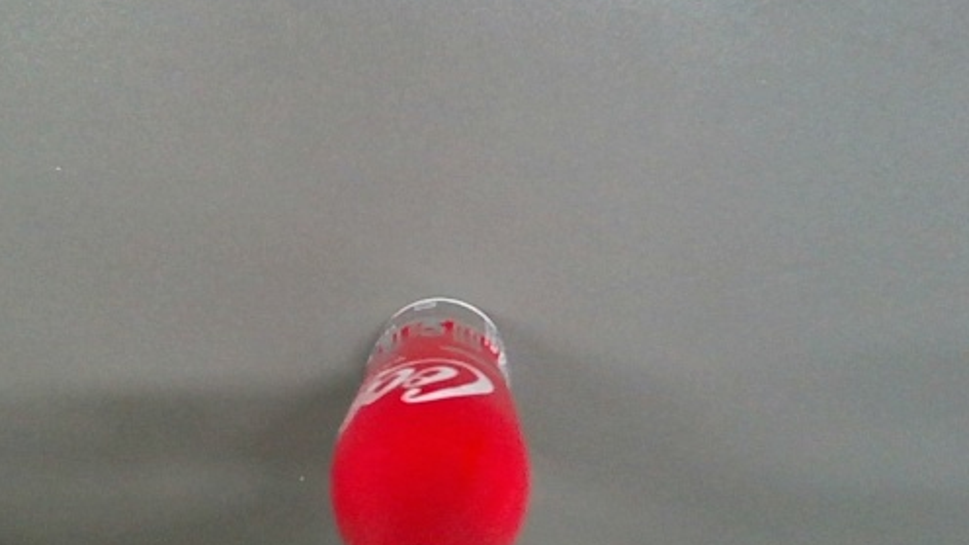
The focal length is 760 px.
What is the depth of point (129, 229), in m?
0.289
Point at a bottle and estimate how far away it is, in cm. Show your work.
Location: (432, 463)
Opposite edges: (338, 526), (518, 526)
Apparent size = 518 - 338 = 180 px
Actual size ~ 3.8 cm
Distance from the camera = focal length * actual size / apparent size = 760 * 3.8 / 180 = 16.0 cm
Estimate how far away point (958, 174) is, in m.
0.277
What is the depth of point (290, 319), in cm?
29.6
